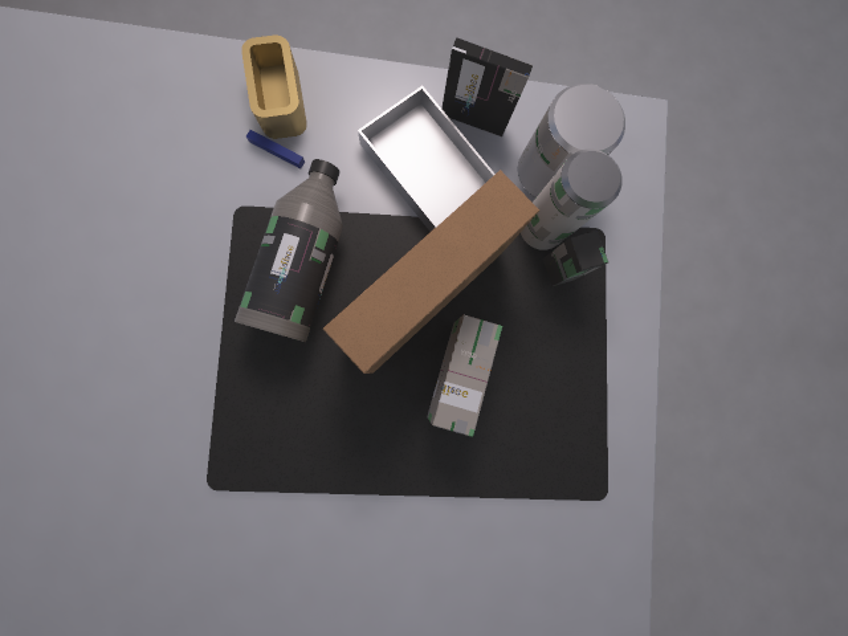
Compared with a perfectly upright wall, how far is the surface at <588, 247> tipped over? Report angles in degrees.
approx. 90 deg

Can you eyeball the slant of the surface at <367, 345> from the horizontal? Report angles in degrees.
approx. 0 deg

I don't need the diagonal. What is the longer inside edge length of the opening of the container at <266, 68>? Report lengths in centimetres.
approx. 7.5 cm

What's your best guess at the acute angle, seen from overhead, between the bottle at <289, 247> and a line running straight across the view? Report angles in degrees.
approx. 74 deg

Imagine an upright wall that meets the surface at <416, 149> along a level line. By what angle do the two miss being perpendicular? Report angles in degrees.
approx. 0 deg

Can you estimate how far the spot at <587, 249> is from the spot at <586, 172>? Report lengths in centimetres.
approx. 7.7 cm

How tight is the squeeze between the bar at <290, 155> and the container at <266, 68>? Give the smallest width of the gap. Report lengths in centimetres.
approx. 0.6 cm

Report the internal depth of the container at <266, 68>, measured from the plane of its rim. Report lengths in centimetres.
approx. 3.4 cm

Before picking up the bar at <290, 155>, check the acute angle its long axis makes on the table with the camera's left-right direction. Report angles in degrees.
approx. 27 deg

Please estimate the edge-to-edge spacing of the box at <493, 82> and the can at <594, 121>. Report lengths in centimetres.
approx. 3.1 cm

